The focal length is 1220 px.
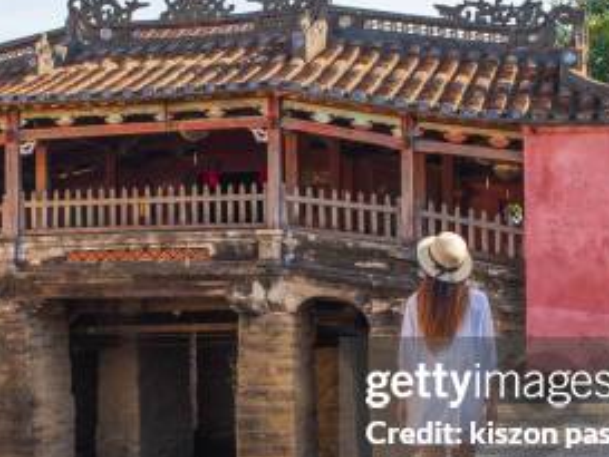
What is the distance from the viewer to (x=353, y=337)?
19.3 meters

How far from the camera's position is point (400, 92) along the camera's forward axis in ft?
52.4

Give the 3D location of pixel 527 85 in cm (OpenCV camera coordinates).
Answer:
(296, -190, 1659)

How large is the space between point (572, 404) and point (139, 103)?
670cm

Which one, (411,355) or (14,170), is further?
(14,170)

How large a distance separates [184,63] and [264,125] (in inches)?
97.5

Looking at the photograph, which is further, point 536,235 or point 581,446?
point 536,235

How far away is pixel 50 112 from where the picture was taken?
53.4 feet

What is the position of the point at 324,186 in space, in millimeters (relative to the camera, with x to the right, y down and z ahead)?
(302, -651, 18915)

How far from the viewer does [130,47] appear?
18989 millimetres

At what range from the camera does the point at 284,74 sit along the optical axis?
16.2 meters

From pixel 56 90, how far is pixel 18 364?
3.78m

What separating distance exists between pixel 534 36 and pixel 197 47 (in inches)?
195

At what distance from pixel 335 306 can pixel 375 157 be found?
2607mm

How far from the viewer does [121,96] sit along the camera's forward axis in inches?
627

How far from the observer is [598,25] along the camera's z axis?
30.1 meters

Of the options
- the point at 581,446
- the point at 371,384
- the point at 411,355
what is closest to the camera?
the point at 411,355

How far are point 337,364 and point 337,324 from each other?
3153 millimetres

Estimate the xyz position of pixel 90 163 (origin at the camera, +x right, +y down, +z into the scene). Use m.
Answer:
(-3.54, -1.07, 20.10)

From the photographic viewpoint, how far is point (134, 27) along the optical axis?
19156 millimetres

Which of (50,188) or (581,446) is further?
(50,188)

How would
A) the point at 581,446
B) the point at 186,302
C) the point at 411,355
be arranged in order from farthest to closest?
the point at 186,302
the point at 581,446
the point at 411,355

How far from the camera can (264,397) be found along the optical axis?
15.8m
